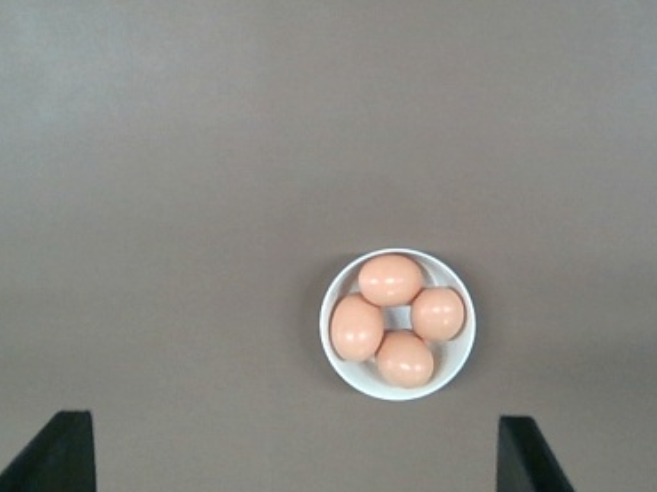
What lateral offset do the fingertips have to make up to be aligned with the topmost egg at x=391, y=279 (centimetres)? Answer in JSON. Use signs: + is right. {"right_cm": 4.8}
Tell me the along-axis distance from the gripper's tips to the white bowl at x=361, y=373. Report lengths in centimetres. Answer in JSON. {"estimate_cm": 36.1}
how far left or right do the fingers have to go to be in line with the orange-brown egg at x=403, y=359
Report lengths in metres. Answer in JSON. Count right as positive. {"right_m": 0.057}
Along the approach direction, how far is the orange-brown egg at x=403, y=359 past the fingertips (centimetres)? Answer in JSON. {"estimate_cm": 34.6}
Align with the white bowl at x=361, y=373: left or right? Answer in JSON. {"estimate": "right"}
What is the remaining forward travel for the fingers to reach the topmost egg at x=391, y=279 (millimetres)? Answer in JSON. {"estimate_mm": 353}
